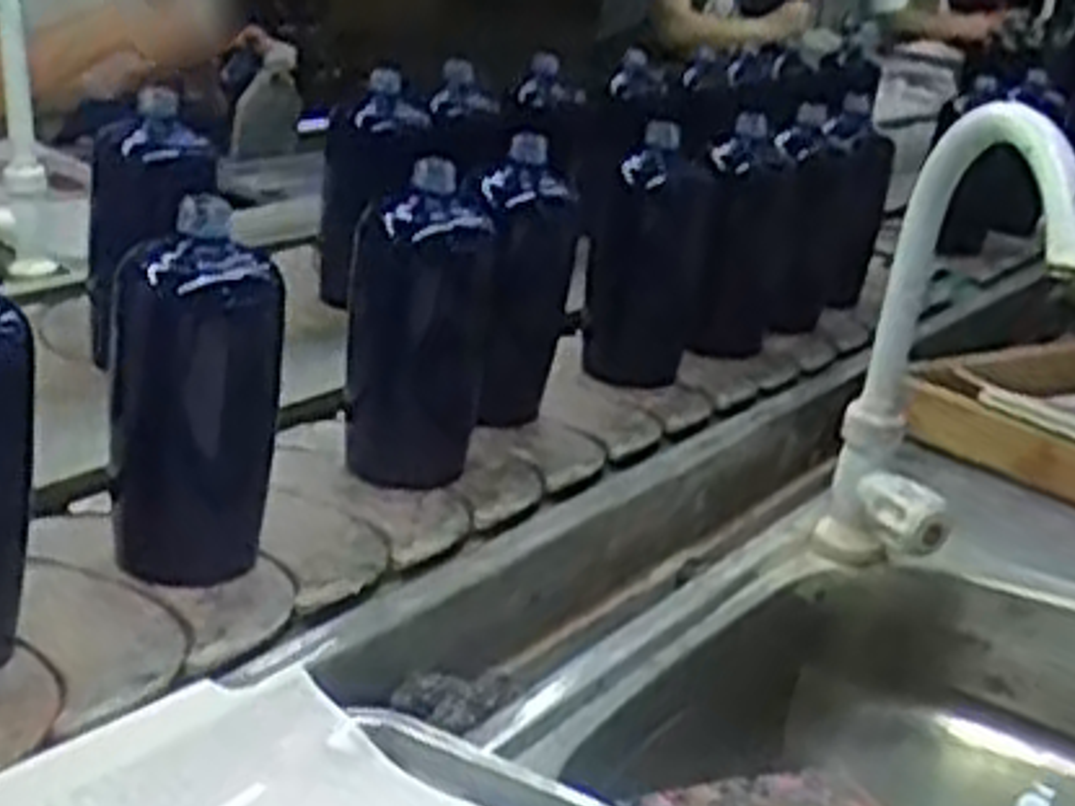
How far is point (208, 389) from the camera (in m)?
0.777
